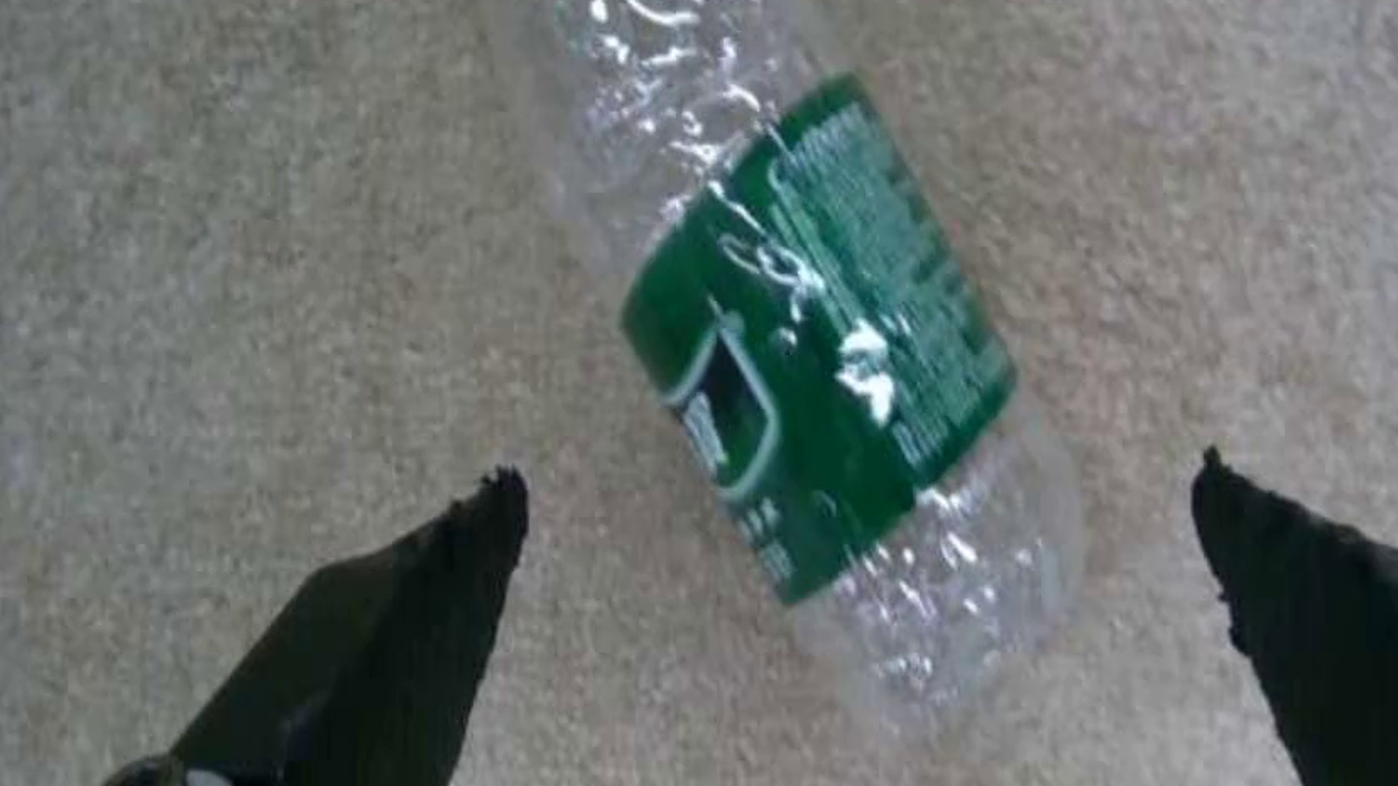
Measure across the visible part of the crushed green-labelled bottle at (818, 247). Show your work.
True size ≈ 5.9 cm
Opposite edges: (634, 349), (921, 191)
Apparent size = √((921 - 634)² + (349 - 191)²) = 328 px
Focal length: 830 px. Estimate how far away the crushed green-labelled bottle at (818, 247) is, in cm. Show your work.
Distance from the camera = focal length × true size / apparent size = 830 × 5.9 / 328 = 14.9 cm
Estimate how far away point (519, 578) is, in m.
0.194
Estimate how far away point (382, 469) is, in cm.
18.7
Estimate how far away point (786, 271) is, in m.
0.145
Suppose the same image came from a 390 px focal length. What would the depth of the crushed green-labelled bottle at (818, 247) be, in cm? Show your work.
Distance from the camera = focal length × true size / apparent size = 390 × 5.9 / 328 = 7.0 cm
